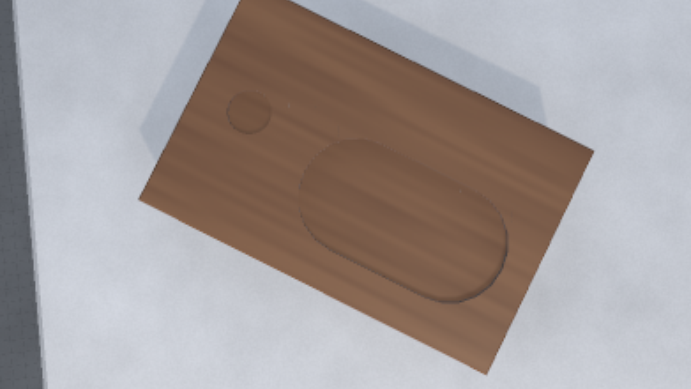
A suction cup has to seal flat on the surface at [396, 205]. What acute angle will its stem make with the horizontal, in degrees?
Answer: Approximately 90 deg
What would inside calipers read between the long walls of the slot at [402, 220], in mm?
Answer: Approximately 34 mm
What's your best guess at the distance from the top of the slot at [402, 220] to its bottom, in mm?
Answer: Approximately 4 mm
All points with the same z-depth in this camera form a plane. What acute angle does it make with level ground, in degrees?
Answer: Approximately 0 deg
